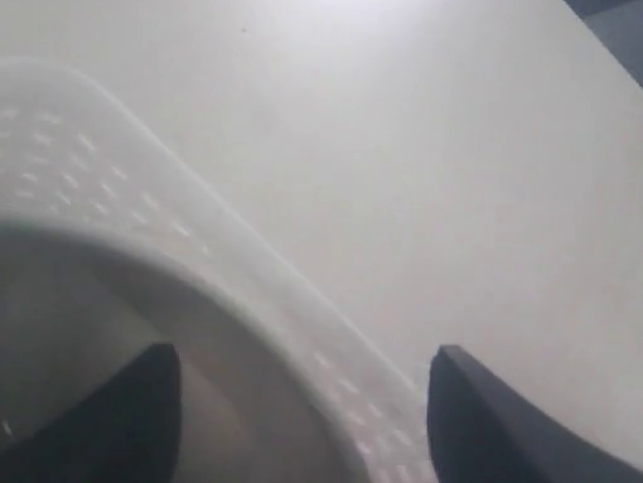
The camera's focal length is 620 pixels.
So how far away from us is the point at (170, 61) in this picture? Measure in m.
0.281 m
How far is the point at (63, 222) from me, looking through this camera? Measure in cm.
22.1 cm
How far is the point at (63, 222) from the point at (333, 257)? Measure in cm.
11.5 cm
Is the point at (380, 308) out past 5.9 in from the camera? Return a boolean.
true
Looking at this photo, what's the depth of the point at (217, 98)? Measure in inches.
11.3 in
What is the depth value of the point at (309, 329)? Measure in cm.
25.9 cm
